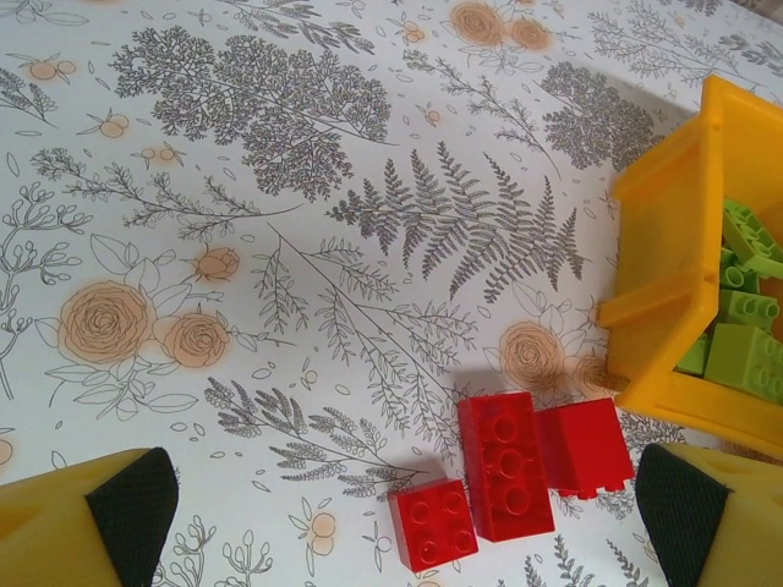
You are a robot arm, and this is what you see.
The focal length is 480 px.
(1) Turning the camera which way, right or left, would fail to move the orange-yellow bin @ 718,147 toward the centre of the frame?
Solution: Left
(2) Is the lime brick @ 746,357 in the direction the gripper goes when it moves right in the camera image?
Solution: Yes
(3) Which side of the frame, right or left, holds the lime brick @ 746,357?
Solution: Right
